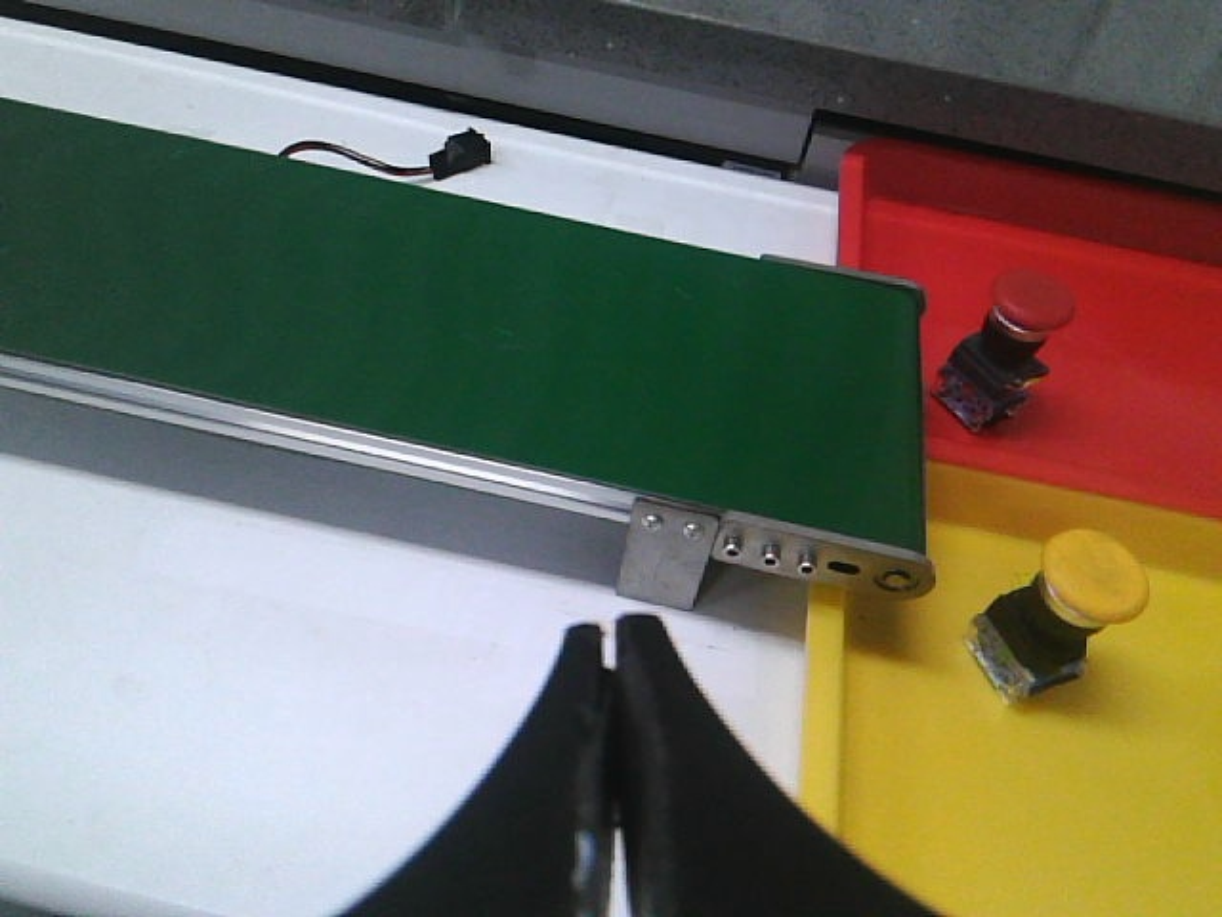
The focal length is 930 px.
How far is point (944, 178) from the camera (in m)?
0.57
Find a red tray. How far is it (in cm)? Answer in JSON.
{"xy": [1121, 421], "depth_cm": 48.5}
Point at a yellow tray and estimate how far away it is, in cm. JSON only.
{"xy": [1072, 801], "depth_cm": 35.7}
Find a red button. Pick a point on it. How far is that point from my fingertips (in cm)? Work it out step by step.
Where the fingertips would meet: pixel (622, 692), depth ~ 11.7 cm
Red button: pixel (1033, 300), depth ~ 42.1 cm
Forward = object depth - fingertip depth = 42.1 - 11.7 = 30.4 cm
Right of the fingertips ~ 18.6 cm
Down from the fingertips ~ -9.3 cm
Distance = sqrt(forward**2 + right**2 + down**2) = sqrt(30.4**2 + 18.6**2 + (-9.3)**2) = 36.8 cm
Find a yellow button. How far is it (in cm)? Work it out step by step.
Location: (1096, 587)
Edges: (1043, 578), (1146, 578)
Apparent size = 1146 - 1043 = 103 px
Actual size ~ 3.5 cm
Depth = focal length * actual size / apparent size = 930 * 3.5 / 103 = 31.6 cm
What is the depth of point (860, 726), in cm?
36.8
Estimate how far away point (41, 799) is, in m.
0.33
